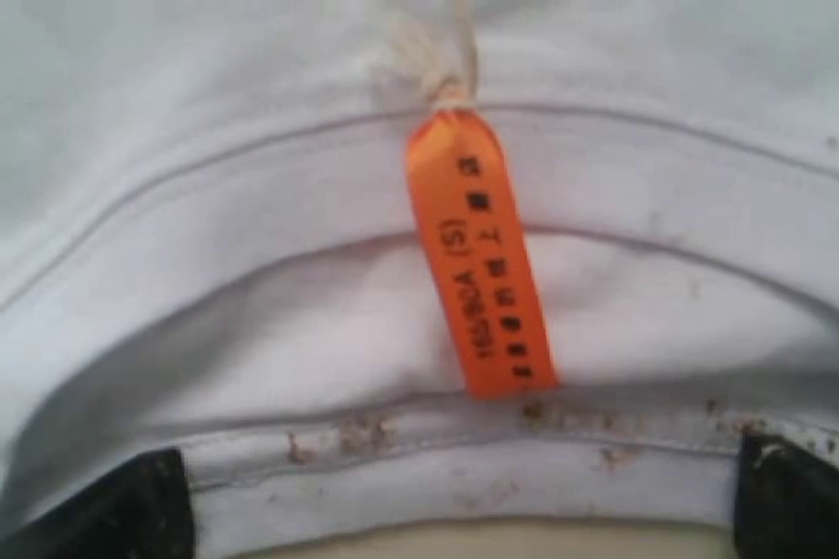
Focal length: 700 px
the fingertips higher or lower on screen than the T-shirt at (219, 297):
lower
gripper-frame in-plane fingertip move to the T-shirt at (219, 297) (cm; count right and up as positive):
[-4.0, 3.3]
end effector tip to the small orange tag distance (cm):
4.8
